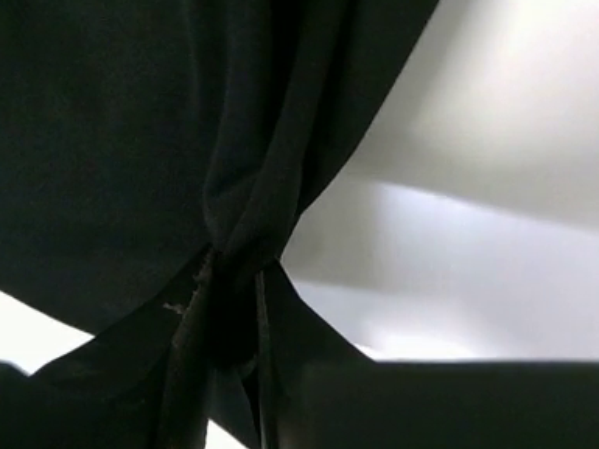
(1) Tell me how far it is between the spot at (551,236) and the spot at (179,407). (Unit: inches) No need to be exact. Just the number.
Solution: 4
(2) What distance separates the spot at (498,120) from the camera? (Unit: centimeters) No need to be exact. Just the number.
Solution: 14
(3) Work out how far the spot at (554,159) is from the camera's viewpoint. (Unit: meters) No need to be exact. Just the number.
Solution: 0.14
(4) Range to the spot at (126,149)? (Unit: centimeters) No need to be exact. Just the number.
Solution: 15
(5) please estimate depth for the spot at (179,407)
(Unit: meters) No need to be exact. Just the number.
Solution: 0.09
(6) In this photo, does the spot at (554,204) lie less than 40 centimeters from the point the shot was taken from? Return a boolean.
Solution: true
